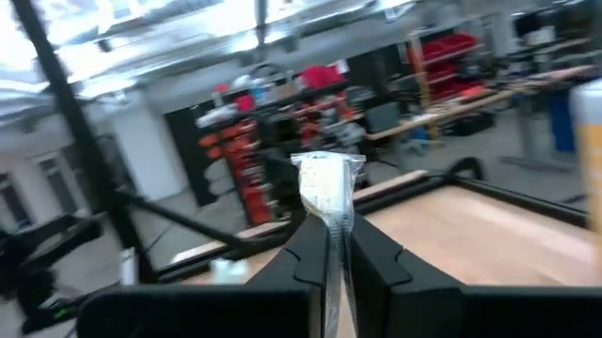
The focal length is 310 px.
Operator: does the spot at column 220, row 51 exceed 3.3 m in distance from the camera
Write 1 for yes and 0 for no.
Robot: 1
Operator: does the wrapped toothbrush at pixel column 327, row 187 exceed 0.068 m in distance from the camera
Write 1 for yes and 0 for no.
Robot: 1
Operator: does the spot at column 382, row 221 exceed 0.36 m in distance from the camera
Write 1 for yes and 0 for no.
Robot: 1
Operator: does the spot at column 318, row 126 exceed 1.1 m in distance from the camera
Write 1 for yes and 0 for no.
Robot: 1
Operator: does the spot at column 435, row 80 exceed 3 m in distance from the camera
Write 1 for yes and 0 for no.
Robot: 1
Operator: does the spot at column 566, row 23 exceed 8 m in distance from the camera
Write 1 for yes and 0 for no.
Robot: 0
